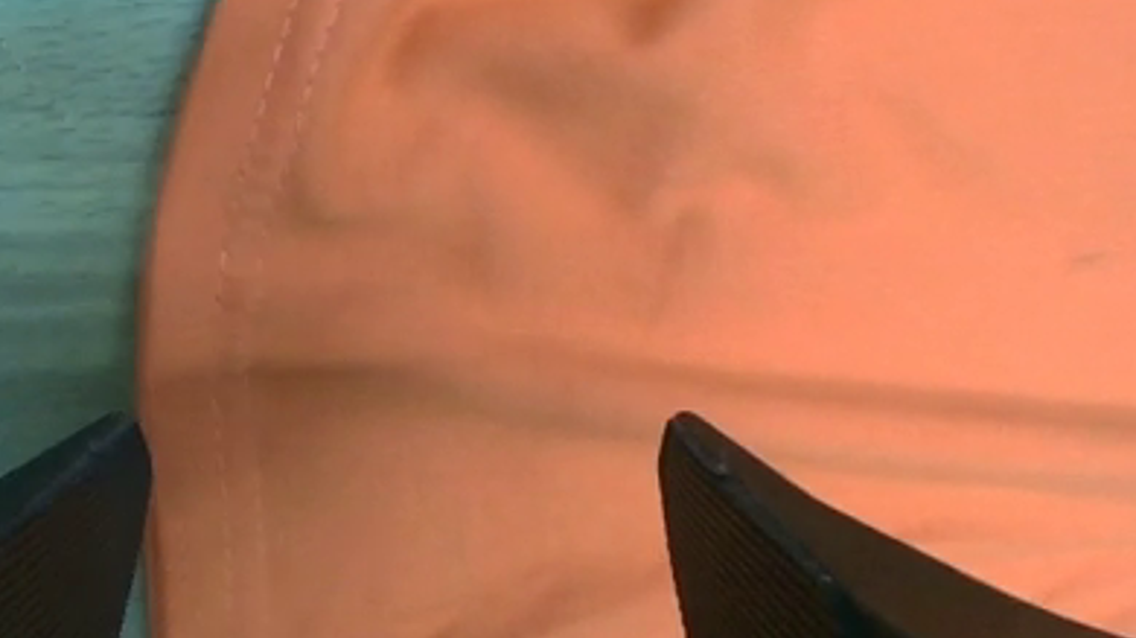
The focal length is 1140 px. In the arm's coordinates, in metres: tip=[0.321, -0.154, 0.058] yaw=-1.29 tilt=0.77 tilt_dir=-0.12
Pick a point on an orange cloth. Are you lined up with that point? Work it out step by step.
Orange cloth: at (796, 13)
Spot straight below the gripper: (323, 376)
Error right in the picture ≈ 0.084 m
Error up in the picture ≈ 0.058 m
Picture right, in the arm's axes = (cos(yaw), sin(yaw)) = (cos(-1.29), sin(-1.29)) = (0.277, -0.961)
Picture up, in the arm's axes = (-sin(yaw), cos(yaw)) = (0.961, 0.277)
Move = error right × picture right + error up × picture up = 0.084 × (0.277, -0.961) + 0.058 × (0.961, 0.277) = (0.079, -0.065) m
Target = tip + move = (0.321, -0.154) + (0.079, -0.065) = (0.400, -0.219) m
Distance to move = √(0.079² + (-0.065)²) = 0.102 m
Lined up (within 0.02 m)? 0.102 ≥ 0.02, so no
